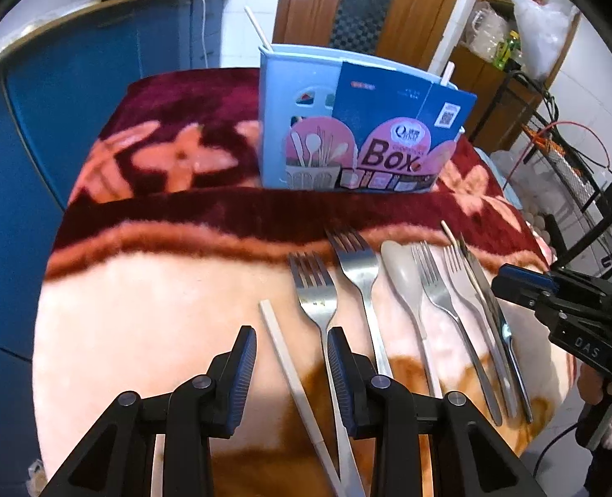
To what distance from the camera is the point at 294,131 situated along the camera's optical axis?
0.167 meters

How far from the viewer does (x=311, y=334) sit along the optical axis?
0.145 m

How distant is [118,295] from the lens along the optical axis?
0.131m

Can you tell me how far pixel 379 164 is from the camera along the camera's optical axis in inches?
7.74

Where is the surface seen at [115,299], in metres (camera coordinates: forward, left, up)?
(0.129, 0.122, -0.031)

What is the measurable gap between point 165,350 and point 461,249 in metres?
0.251

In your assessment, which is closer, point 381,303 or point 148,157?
point 381,303

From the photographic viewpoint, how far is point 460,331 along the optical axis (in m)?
0.165

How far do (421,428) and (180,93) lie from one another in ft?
1.350

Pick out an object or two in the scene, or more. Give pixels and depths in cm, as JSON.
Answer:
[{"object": "blanket", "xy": [142, 314], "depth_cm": 12.9}, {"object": "chopstick", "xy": [295, 381], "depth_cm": 12.7}]

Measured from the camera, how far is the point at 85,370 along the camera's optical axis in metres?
0.100

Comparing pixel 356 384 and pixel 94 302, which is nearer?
pixel 356 384

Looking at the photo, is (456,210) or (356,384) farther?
(456,210)

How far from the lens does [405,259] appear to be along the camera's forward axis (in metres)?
0.183

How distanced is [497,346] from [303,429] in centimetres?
17.0

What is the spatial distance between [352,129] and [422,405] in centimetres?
16.7

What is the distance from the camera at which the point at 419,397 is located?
0.070 metres

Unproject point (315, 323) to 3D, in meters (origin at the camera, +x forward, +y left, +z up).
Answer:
(0.142, -0.006, -0.043)
